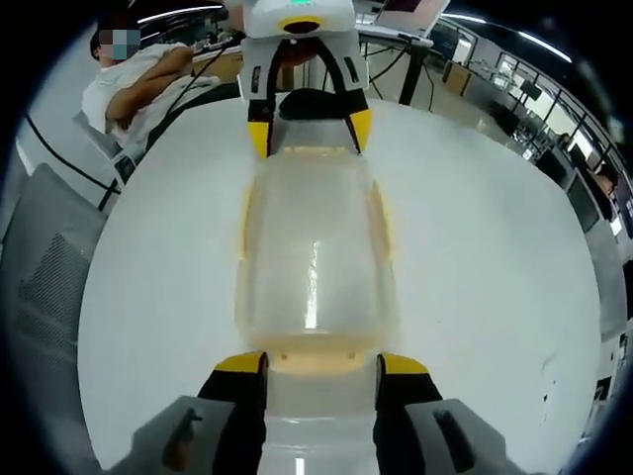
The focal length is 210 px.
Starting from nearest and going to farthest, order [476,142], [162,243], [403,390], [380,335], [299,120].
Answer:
[403,390] → [380,335] → [162,243] → [299,120] → [476,142]

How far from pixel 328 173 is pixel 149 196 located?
21.5 cm

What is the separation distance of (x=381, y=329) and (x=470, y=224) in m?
0.155

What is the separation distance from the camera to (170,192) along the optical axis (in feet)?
0.609

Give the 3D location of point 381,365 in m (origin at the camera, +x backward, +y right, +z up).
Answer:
(-0.090, 0.032, -0.056)

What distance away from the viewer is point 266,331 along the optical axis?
13.2cm

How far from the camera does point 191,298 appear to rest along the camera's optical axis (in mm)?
139

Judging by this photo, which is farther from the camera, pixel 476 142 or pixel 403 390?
pixel 476 142

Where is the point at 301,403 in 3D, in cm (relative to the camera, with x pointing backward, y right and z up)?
(-11.2, -1.1, -10.0)

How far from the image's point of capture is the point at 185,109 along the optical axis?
442 mm

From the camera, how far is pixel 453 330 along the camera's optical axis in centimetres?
13.5

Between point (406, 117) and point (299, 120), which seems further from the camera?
point (406, 117)

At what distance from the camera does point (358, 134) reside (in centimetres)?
17.6

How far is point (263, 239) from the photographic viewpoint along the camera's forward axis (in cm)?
16.3

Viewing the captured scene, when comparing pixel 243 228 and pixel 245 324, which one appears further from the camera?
pixel 243 228

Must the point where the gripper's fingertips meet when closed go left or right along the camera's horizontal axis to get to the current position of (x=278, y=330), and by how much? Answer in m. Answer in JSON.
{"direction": "left", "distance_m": 0.038}

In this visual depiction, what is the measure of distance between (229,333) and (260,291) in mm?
39

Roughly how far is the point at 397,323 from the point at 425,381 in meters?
0.068

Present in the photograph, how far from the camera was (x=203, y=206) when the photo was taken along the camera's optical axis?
0.177 m

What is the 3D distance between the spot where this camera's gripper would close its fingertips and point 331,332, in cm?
0.6

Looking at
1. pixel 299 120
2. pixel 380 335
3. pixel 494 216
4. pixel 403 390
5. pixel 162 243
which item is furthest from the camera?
pixel 299 120

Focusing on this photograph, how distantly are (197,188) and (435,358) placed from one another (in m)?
0.271

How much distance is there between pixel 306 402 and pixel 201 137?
33.4 cm

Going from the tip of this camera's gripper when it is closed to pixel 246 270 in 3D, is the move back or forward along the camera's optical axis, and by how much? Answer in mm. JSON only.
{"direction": "forward", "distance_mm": 23}

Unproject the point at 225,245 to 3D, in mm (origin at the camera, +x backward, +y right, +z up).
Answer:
(-160, -77, 6)

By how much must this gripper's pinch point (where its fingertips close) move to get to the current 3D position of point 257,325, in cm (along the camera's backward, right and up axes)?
(-0.6, -5.3, 0.6)

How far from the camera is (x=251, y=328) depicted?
0.133 m
